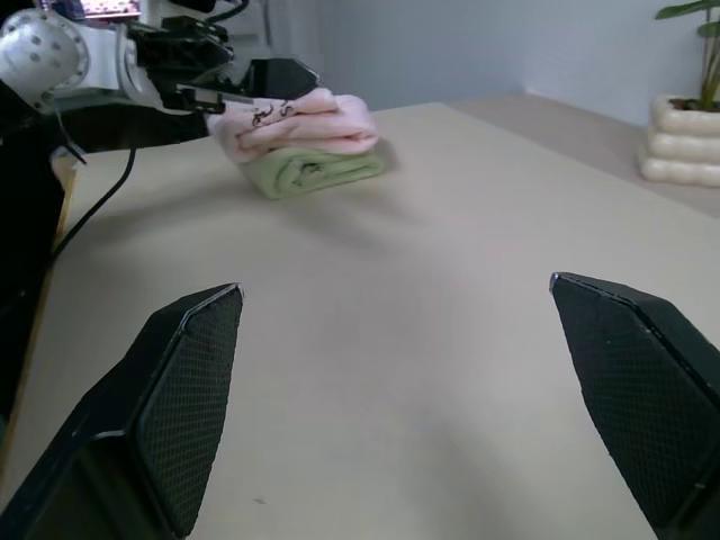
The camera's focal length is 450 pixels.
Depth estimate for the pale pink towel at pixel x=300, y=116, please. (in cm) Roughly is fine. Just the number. 48
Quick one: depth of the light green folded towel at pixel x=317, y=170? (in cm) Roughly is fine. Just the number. 50
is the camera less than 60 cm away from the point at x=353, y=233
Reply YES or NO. YES.
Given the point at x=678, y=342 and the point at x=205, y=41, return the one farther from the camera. point at x=205, y=41
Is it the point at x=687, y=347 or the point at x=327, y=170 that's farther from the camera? point at x=327, y=170
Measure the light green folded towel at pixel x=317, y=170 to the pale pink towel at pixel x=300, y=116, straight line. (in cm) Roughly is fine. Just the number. 6
